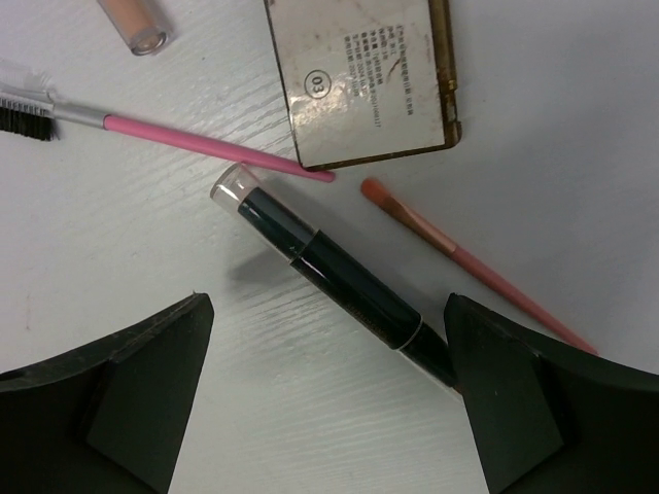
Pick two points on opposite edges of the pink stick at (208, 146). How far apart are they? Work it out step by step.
True size ≈ 8.5 cm
Edge pixels: (104, 121), (333, 176)
Apparent size = sqrt((333 - 104)^2 + (176 - 121)^2) = 236 px
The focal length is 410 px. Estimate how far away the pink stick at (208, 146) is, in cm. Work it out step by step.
Depth = focal length * true size / apparent size = 410 * 8.5 / 236 = 14.8 cm
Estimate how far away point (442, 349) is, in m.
0.142
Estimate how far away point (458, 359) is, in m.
0.131
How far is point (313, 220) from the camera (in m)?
0.148
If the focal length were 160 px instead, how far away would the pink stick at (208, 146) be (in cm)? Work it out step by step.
Depth = focal length * true size / apparent size = 160 * 8.5 / 236 = 5.8 cm
